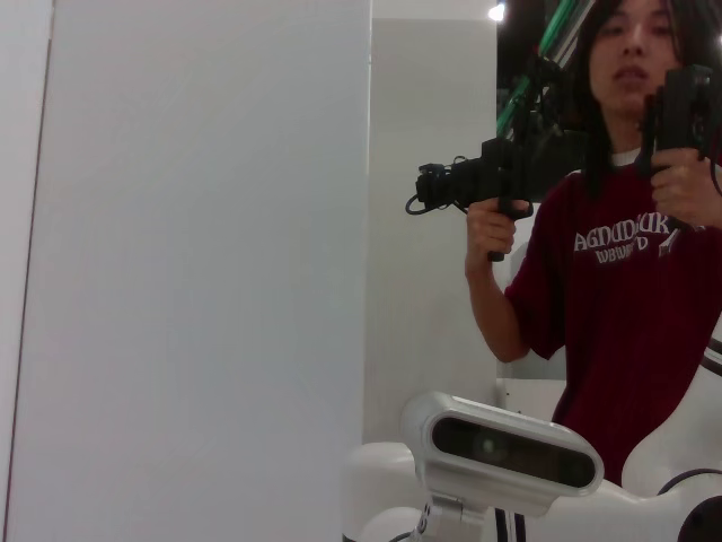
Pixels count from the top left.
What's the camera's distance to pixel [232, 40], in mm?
~823 mm
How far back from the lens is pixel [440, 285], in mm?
~1852 mm
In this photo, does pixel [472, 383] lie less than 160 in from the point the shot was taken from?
Yes
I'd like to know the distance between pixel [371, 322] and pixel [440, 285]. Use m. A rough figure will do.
~0.21 m
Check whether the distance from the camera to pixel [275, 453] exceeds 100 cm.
No
